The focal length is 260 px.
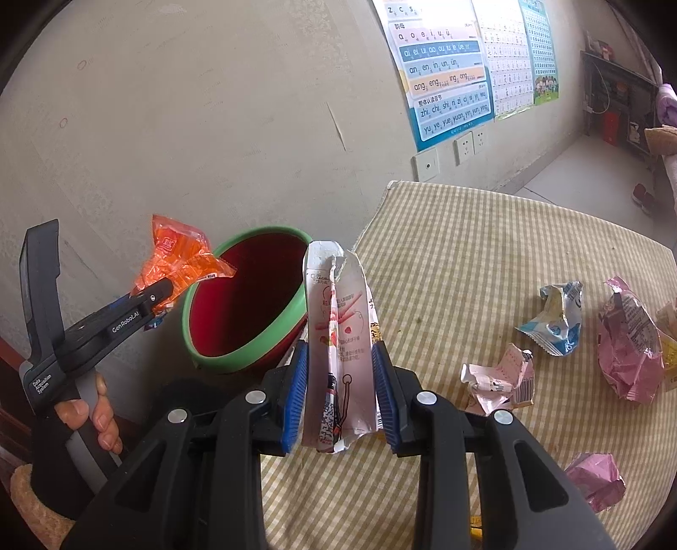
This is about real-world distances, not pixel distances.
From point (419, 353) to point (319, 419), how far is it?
162 millimetres

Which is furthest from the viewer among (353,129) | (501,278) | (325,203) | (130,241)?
(325,203)

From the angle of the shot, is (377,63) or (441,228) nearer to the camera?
(441,228)

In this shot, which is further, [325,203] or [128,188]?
[325,203]

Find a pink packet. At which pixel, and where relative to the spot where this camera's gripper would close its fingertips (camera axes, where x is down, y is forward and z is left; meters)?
[343,339], offset (-0.012, -0.010, -0.001)

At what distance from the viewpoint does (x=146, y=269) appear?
0.207 metres

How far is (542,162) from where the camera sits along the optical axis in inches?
36.16

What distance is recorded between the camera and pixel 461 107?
1.826 feet

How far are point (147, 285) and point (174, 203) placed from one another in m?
0.280

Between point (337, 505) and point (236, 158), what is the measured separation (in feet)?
1.728

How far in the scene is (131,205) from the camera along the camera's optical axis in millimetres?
350

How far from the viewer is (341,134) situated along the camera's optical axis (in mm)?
478

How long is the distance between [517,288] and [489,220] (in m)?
0.117

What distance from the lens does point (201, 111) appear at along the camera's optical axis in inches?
12.79

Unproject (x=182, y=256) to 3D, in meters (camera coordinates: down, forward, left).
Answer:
(-0.030, 0.230, 0.160)

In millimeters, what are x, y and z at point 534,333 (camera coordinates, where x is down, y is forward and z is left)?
(43, 181, -174)

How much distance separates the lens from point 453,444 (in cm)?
5.2

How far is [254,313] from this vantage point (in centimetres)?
51.0
